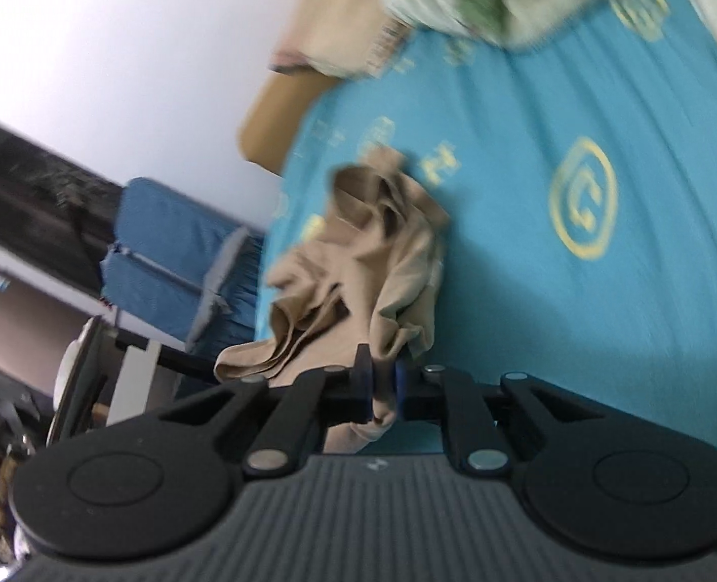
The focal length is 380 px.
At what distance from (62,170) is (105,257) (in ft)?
1.701

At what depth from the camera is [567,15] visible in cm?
23.6

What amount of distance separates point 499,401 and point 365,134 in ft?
1.862

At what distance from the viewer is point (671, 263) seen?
140mm

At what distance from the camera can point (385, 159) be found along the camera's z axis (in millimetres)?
396

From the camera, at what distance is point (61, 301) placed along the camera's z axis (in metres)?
1.730

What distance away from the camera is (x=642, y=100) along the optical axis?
0.170 meters

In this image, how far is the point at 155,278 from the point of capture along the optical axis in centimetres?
153.7

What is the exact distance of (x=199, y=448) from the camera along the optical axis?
6.0 cm

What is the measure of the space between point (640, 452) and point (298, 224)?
2.193ft

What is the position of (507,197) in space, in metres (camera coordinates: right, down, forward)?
(0.113, -0.070, 0.263)

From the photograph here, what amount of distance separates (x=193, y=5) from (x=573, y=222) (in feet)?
4.125

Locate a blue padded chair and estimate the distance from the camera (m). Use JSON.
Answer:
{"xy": [170, 252], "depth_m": 1.449}

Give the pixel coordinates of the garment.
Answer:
(373,257)

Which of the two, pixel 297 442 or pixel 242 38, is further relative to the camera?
pixel 242 38

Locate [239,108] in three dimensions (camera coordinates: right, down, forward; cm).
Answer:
(-41.0, -60.9, 111.9)

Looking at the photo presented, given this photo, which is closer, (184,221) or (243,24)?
(243,24)

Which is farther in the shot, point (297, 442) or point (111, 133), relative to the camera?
point (111, 133)

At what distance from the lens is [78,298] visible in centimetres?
178.5
